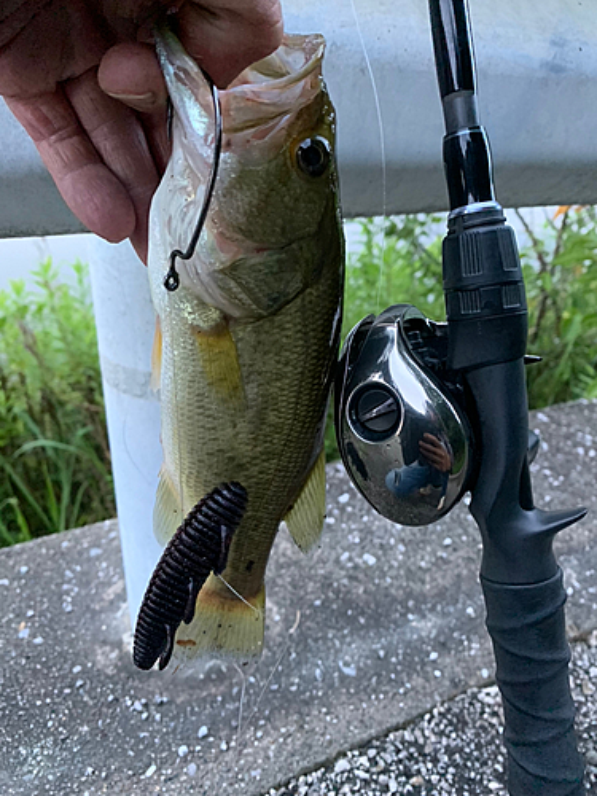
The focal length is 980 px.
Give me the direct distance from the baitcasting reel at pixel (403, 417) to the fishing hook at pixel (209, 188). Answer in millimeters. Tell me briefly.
approx 93 mm
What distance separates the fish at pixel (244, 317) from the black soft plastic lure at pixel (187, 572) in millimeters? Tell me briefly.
Roughly 86 mm.
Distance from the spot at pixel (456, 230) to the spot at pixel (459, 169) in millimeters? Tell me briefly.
21 mm
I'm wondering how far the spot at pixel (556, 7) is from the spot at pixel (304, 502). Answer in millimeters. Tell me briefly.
Roughly 244 mm in a straight line.
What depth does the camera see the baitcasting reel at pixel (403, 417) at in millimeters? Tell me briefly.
311 mm from the camera.
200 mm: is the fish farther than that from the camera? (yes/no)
Yes.
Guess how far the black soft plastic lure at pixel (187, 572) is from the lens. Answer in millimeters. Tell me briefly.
Roughly 324 mm from the viewpoint.
